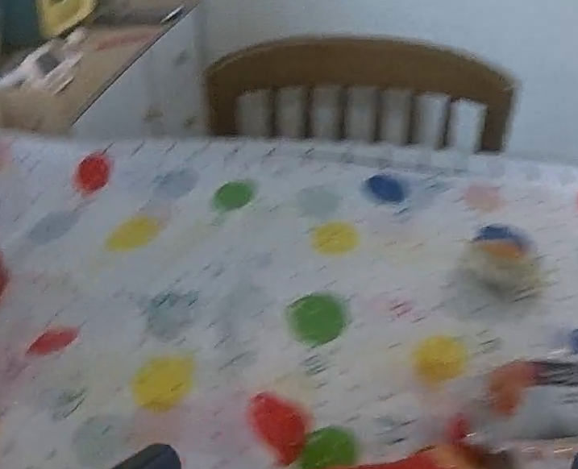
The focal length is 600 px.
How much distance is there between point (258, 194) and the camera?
55.7 centimetres

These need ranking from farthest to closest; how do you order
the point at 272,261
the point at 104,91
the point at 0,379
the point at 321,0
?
the point at 321,0, the point at 104,91, the point at 272,261, the point at 0,379

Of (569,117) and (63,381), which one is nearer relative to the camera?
(63,381)

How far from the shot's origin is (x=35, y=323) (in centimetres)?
42.4

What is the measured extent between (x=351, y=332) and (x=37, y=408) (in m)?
0.22

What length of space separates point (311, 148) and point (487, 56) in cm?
72.5

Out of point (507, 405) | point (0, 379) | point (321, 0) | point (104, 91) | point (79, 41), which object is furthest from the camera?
point (321, 0)

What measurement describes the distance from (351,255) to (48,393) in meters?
0.26

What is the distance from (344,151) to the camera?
2.014ft

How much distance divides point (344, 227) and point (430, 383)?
0.18 metres

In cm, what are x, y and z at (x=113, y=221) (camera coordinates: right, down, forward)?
(-16.1, -1.5, 53.4)

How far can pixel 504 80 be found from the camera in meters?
0.80

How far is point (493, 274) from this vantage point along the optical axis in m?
0.43

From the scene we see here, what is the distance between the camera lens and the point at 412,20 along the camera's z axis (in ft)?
3.76

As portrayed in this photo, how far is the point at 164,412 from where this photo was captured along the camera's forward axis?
1.160ft

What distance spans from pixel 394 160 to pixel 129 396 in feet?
1.18

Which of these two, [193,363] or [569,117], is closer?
[193,363]

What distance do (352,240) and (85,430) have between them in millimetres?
264

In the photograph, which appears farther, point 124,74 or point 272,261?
point 124,74

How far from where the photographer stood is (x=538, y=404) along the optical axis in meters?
0.30

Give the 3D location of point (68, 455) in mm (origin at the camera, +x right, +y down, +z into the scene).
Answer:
(-136, 126, 325)

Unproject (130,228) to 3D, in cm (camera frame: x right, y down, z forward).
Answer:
(-14.1, -0.8, 52.2)

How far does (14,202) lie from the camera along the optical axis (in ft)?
1.82
